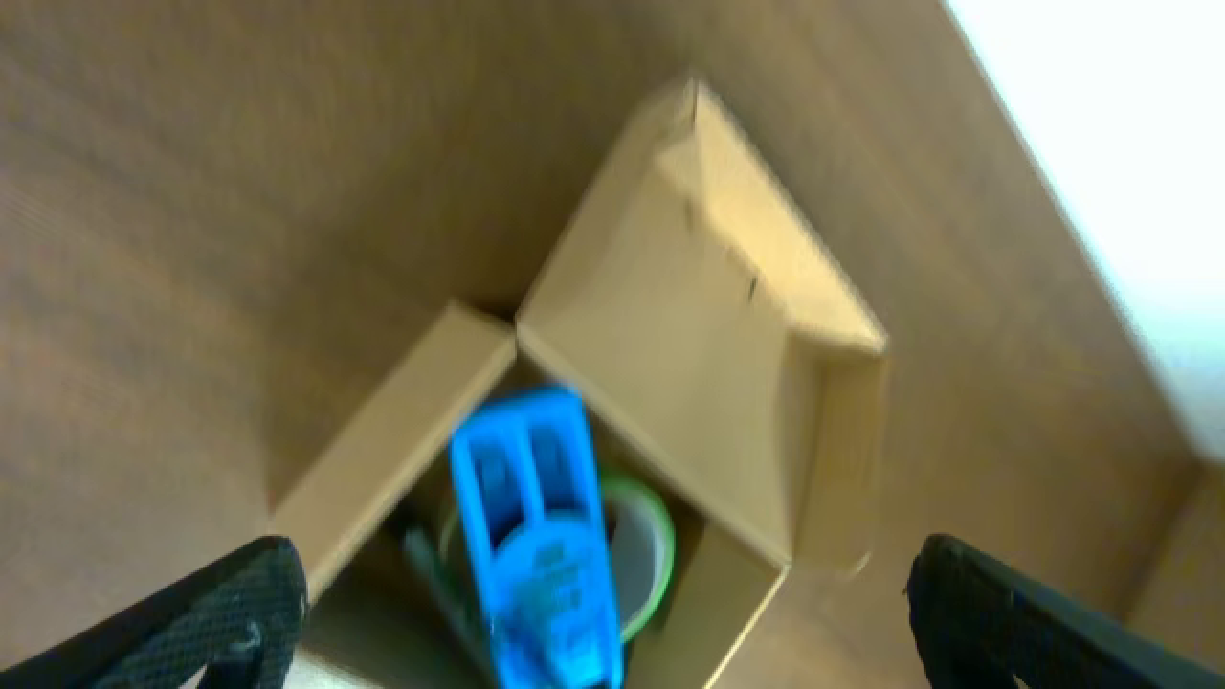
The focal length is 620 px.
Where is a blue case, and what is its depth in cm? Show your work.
Pixel: (525, 479)
Endpoints: (472, 556), (604, 533)
Size in pixels = √((604 - 472)² + (556 - 533)²) = 134 px
True size ≈ 5.3 cm
Depth = focal length × true size / size in pixels = 620 × 5.3 / 134 = 24.5 cm
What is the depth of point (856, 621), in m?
0.503
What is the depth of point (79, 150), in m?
0.239
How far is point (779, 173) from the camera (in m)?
0.392
